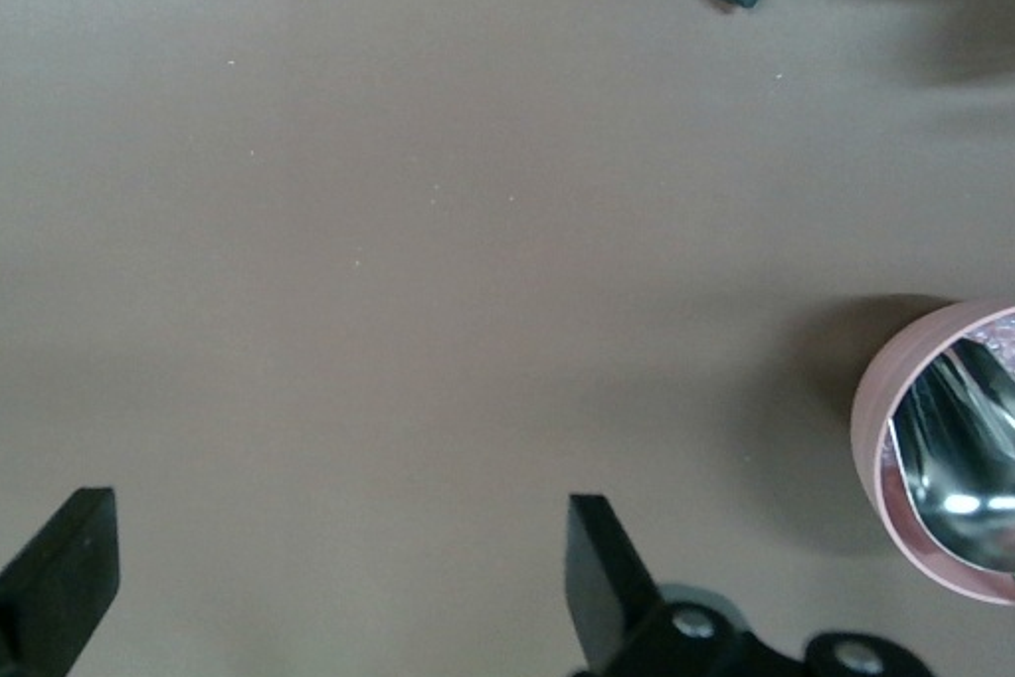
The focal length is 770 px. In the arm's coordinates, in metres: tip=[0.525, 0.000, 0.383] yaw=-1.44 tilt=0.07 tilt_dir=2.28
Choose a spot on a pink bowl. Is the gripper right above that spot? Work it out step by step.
Pink bowl: pixel (897, 367)
Spot straight below the gripper: (411, 233)
Error right in the image ≈ 0.302 m
Error up in the image ≈ -0.073 m
Image right, in the arm's axes = (cos(yaw), sin(yaw)) = (cos(-1.44), sin(-1.44)) = (0.130, -0.991)
Image up, in the arm's axes = (-sin(yaw), cos(yaw)) = (0.991, 0.130)
Move = error right * image right + error up * image up = 0.302 * (0.130, -0.991) + (-0.073) * (0.991, 0.130) = (-0.033, -0.309) m
New position = tip + move = (0.525, 0.000) + (-0.033, -0.309) = (0.492, -0.309) m
Distance to move = sqrt((-0.033)^2 + (-0.309)^2) = 0.311 m
Lined up (within 0.02 m)? 0.311 >= 0.02, so no
